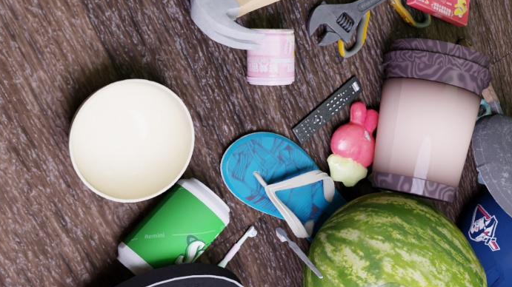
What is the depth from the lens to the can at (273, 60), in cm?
95.0
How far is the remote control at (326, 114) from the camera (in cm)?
105.8
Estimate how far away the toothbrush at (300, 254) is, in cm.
96.5
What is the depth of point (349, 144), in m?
1.054
